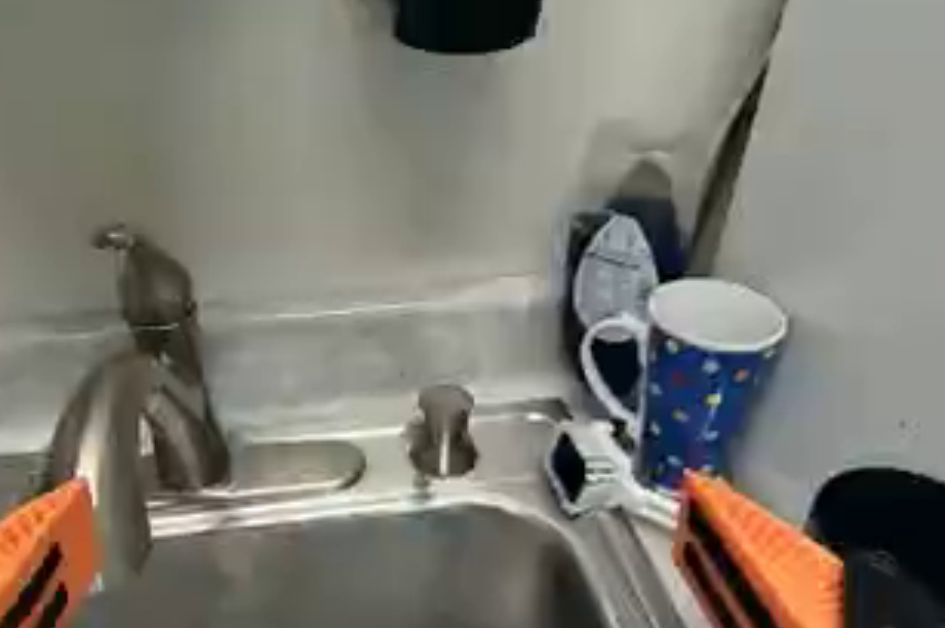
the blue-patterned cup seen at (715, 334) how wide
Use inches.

5.3 in

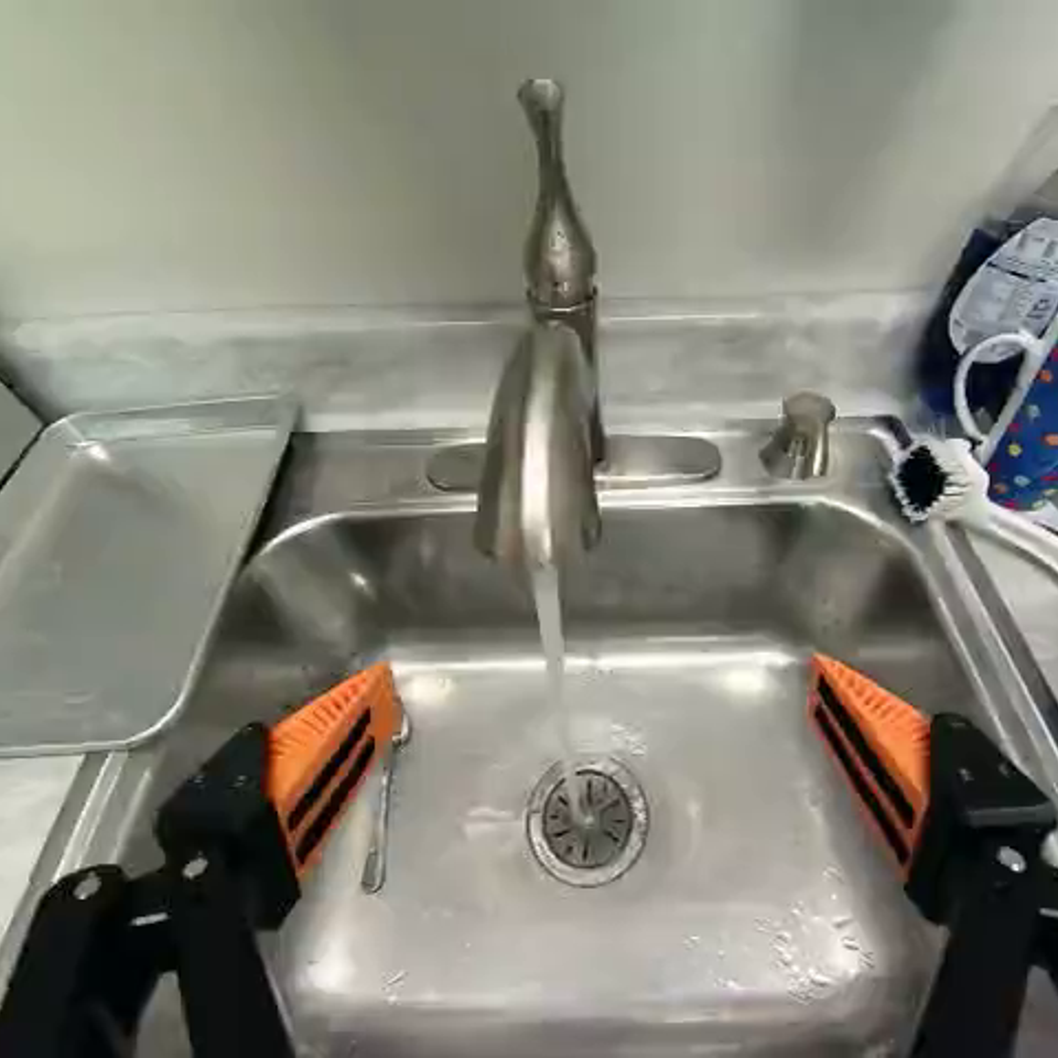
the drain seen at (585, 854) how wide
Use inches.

4.5 in

